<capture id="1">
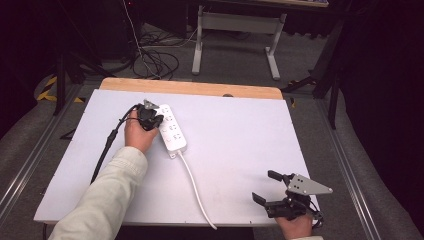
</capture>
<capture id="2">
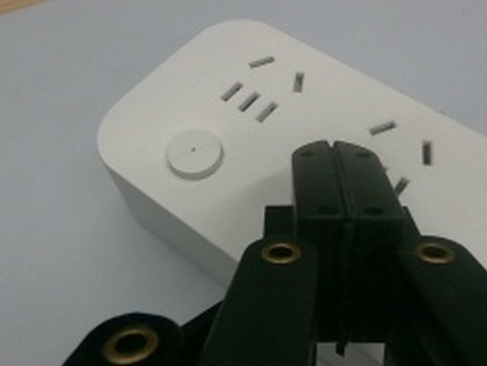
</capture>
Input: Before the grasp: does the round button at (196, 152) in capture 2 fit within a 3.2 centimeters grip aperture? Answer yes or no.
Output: Yes.
